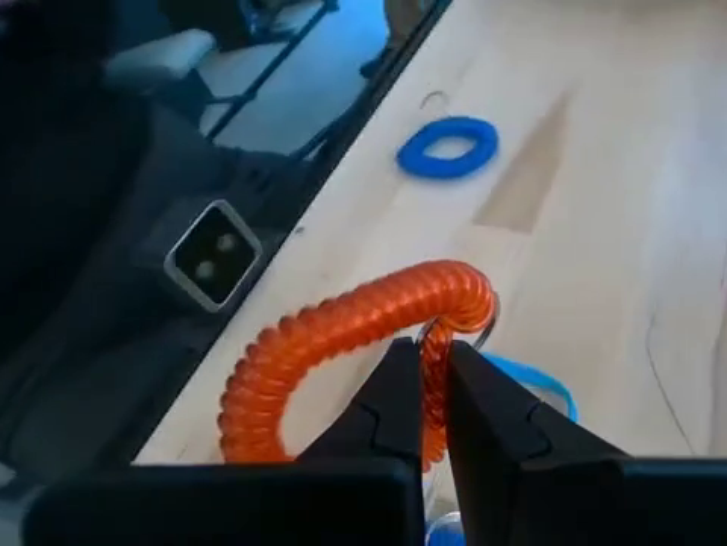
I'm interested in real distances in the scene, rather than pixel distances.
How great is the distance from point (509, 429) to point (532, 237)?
7.26 inches

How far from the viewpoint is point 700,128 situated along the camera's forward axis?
0.239 meters

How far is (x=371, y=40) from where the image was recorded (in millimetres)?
412

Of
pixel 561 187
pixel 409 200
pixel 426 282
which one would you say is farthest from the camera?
pixel 409 200

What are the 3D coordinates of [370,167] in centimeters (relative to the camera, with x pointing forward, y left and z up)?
(30.5, -0.5, 6.5)

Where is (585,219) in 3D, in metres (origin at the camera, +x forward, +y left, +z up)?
(0.230, -0.107, 0.026)

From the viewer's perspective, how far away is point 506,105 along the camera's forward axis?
0.298 metres

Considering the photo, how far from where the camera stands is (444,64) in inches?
13.58

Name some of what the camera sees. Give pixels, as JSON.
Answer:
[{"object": "orange coil band", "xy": [353, 342]}]

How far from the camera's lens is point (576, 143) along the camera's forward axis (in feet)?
0.855

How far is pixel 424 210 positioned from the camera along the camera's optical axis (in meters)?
0.269

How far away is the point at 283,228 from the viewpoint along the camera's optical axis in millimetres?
295

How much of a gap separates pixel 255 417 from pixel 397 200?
0.657ft

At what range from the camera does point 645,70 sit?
0.276m

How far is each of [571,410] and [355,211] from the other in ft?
0.525

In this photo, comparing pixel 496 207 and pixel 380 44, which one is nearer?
pixel 496 207

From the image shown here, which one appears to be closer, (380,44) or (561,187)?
(561,187)

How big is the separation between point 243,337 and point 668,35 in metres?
0.307
